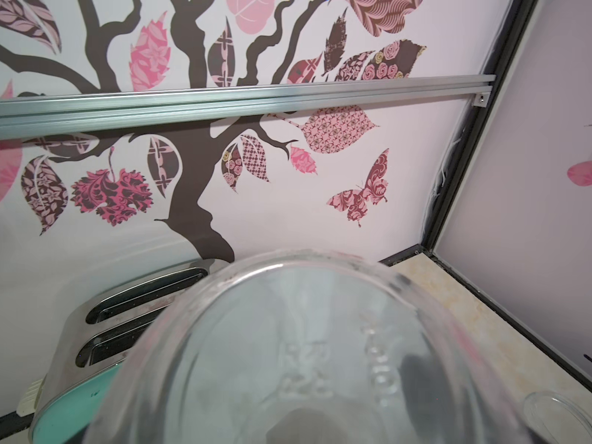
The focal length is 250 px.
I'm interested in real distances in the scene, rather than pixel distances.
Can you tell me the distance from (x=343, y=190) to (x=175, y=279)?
361 mm

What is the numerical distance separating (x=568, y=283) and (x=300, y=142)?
62.3 centimetres

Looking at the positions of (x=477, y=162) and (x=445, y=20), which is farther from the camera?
(x=477, y=162)

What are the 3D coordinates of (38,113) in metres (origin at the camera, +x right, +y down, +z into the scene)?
(-0.250, -0.098, 0.242)

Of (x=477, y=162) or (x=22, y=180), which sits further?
(x=477, y=162)

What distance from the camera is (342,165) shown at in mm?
502

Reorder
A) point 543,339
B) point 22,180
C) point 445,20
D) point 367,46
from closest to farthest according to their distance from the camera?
point 22,180 → point 367,46 → point 445,20 → point 543,339

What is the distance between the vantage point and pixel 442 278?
0.641 meters

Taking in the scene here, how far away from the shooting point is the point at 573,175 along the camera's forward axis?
0.459 m

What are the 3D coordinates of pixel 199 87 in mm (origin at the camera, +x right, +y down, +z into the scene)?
(-123, -161, 313)

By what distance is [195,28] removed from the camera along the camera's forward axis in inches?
11.04

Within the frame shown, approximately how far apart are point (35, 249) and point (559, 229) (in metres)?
0.897

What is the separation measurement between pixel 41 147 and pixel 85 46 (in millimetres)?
116

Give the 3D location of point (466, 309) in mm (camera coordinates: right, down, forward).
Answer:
(397, 190, 570)

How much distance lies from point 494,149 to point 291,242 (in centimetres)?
52.6

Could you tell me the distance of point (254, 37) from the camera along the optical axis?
0.311 m

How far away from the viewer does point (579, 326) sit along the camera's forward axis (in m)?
0.505

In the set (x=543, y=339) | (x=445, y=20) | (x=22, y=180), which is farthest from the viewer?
(x=543, y=339)

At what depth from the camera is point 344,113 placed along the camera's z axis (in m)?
0.437

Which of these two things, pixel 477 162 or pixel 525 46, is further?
pixel 477 162

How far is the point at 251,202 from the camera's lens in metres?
0.446

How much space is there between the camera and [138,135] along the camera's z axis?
0.314 m
